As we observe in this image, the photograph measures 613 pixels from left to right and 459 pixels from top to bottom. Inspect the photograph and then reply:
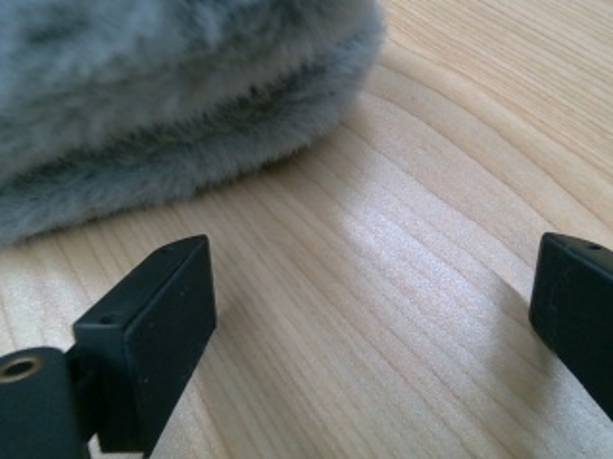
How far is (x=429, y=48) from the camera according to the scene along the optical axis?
0.484ft

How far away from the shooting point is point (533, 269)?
10.4 centimetres

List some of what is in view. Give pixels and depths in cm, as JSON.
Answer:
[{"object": "sock", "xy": [122, 104], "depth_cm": 9.5}]

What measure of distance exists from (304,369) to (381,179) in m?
0.057

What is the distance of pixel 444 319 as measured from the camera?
100mm

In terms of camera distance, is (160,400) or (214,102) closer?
(160,400)

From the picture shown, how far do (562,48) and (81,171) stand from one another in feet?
0.533

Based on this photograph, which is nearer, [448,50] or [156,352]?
[156,352]

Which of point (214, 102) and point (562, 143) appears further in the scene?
point (562, 143)

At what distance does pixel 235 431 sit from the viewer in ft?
0.299

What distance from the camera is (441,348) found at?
0.317 ft

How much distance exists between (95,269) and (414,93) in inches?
4.31

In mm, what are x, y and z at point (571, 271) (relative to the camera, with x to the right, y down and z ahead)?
(49, 8, 74)

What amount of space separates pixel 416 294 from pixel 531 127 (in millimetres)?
70

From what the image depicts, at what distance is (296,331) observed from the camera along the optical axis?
0.101 meters

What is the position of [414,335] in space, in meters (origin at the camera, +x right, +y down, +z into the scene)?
(0.026, 0.025, 0.098)

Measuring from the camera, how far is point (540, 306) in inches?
3.39

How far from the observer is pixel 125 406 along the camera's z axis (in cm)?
6.1
